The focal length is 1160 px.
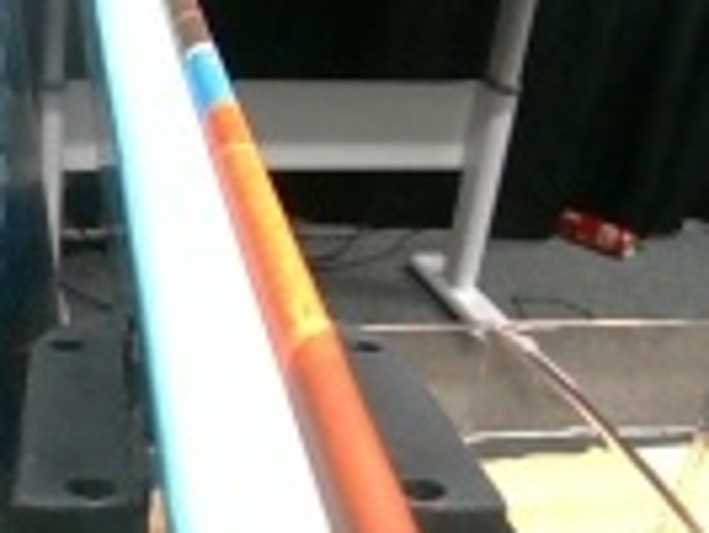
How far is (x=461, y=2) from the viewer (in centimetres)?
204.5

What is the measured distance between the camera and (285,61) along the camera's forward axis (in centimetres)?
199.3

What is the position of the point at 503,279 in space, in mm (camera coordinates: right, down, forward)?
(262, 28, 2268)

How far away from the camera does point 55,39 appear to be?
65.82 inches

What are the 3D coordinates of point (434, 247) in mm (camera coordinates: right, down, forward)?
(140, -33, 2321)

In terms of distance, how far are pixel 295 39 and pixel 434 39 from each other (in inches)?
9.49

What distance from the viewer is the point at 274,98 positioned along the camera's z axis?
1910 mm

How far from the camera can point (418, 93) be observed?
2005 mm

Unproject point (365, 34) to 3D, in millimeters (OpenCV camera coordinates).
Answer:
(6, -386, 2015)

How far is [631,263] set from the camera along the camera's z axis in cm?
244.0

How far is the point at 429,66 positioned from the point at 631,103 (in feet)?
1.897

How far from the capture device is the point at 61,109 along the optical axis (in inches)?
68.57

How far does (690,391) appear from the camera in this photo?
38.3 centimetres

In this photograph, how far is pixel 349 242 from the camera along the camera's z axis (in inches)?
89.86

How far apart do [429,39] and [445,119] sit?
0.463 feet
